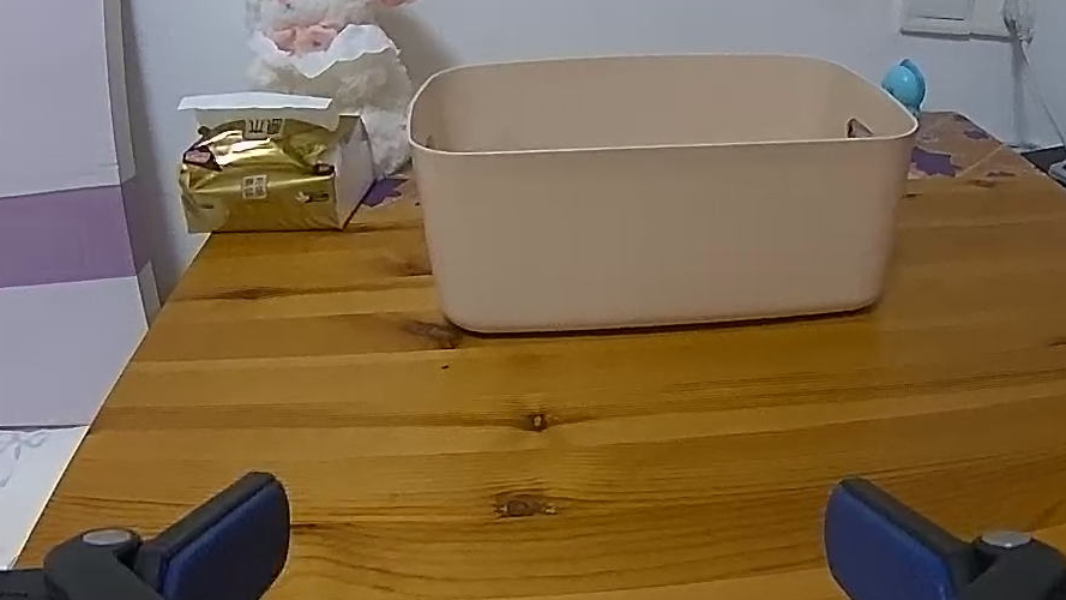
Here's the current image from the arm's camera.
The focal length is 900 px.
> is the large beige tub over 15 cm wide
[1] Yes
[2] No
1
